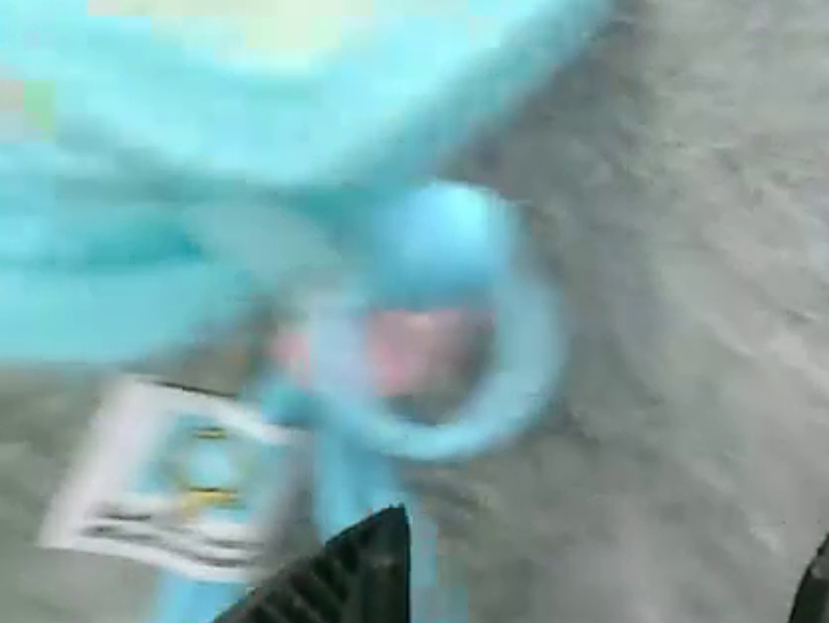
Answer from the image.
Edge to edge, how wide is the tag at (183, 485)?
about 40mm
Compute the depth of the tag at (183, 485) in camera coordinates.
about 168mm
